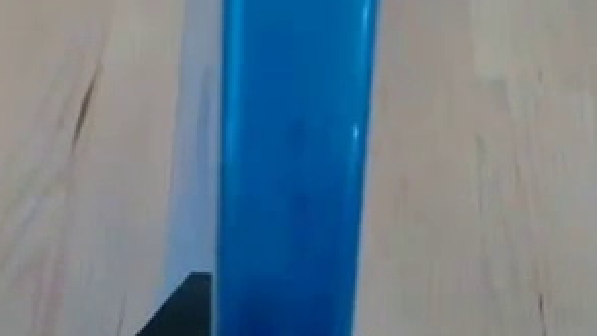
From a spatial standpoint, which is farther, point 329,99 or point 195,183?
point 195,183

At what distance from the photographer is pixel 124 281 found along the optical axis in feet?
0.63

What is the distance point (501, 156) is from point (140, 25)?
132 millimetres

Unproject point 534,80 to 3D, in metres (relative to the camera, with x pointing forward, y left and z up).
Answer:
(0.259, -0.082, 0.031)

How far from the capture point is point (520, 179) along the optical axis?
0.796 ft

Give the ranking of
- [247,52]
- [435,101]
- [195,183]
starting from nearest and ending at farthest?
[247,52] → [195,183] → [435,101]

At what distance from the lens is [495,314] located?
0.22 meters

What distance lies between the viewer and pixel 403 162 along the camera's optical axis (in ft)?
0.77

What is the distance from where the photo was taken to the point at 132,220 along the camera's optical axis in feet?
0.66

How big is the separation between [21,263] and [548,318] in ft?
0.54

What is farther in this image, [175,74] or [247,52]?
[175,74]

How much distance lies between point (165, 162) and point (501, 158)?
11.5 centimetres

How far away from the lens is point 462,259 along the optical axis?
0.23 meters

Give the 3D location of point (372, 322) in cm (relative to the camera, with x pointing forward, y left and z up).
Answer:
(21.0, -2.2, -4.8)

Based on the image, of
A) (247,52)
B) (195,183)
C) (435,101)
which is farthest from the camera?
(435,101)

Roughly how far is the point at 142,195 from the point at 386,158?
0.08 meters

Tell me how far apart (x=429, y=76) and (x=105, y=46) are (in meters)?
0.11

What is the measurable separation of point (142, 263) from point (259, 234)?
150 millimetres

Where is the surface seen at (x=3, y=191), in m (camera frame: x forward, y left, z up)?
(0.192, 0.091, -0.007)

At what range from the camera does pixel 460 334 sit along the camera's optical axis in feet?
0.71

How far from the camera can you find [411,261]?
22.1cm

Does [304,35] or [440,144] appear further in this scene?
[440,144]

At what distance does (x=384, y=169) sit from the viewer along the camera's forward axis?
0.757 feet
